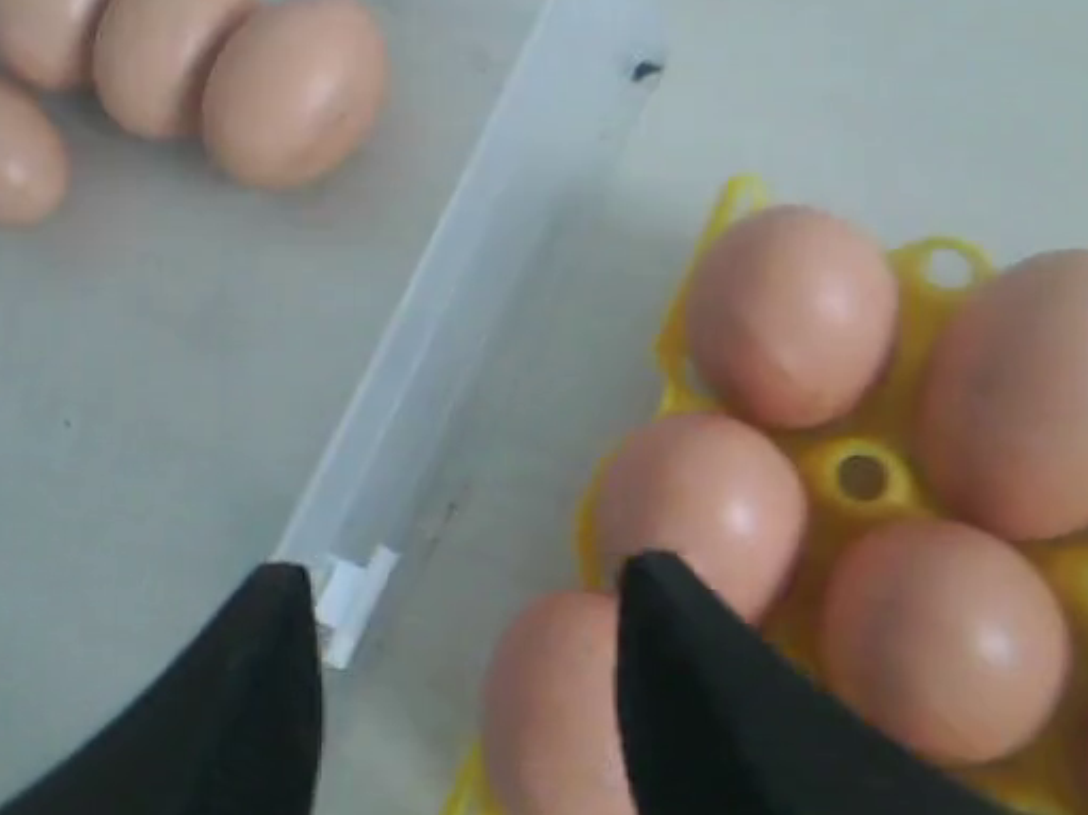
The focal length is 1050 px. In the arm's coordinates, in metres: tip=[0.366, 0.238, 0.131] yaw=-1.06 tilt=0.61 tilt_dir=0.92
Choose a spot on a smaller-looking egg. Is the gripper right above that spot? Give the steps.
Smaller-looking egg: pixel (946, 641)
Spot straight below the gripper: (566, 607)
Offset right in the image ≈ 0.065 m
Offset up in the image ≈ -0.003 m
Image right, in the arm's axes = (cos(yaw), sin(yaw)) = (cos(-1.06), sin(-1.06)) = (0.489, -0.872)
Image up, in the arm's axes = (-sin(yaw), cos(yaw)) = (0.872, 0.489)
Move = offset right × image right + offset up × image up = 0.065 × (0.489, -0.872) + (-0.003) × (0.872, 0.489) = (0.029, -0.058) m
Goal = tip + move = (0.366, 0.238) + (0.029, -0.058) = (0.395, 0.180) m
Distance to move = √(0.029² + (-0.058)²) = 0.065 m
Lined up (within 0.02 m)? 0.065 ≥ 0.02, so no
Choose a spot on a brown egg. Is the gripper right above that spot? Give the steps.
Brown egg: pixel (793, 298)
Spot straight below the gripper: (566, 607)
Offset right in the image ≈ 0.043 m
Offset up in the image ≈ 0.058 m
Image right, in the arm's axes = (cos(yaw), sin(yaw)) = (cos(-1.06), sin(-1.06)) = (0.489, -0.872)
Image up, in the arm's axes = (-sin(yaw), cos(yaw)) = (0.872, 0.489)
Move = offset right × image right + offset up × image up = 0.043 × (0.489, -0.872) + 0.058 × (0.872, 0.489) = (0.072, -0.009) m
Goal = tip + move = (0.366, 0.238) + (0.072, -0.009) = (0.438, 0.229) m
Distance to move = √(0.072² + (-0.009)²) = 0.073 m
Lined up (within 0.02 m)? 0.073 ≥ 0.02, so no
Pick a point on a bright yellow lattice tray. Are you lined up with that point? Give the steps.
Bright yellow lattice tray: pixel (854, 469)
Spot straight below the gripper: (566, 607)
Offset right in the image ≈ 0.055 m
Offset up in the image ≈ 0.027 m
Image right, in the arm's axes = (cos(yaw), sin(yaw)) = (cos(-1.06), sin(-1.06)) = (0.489, -0.872)
Image up, in the arm's axes = (-sin(yaw), cos(yaw)) = (0.872, 0.489)
Move = offset right × image right + offset up × image up = 0.055 × (0.489, -0.872) + 0.027 × (0.872, 0.489) = (0.050, -0.035) m
Goal = tip + move = (0.366, 0.238) + (0.050, -0.035) = (0.416, 0.203) m
Distance to move = √(0.050² + (-0.035)²) = 0.061 m
Lined up (within 0.02 m)? 0.061 ≥ 0.02, so no
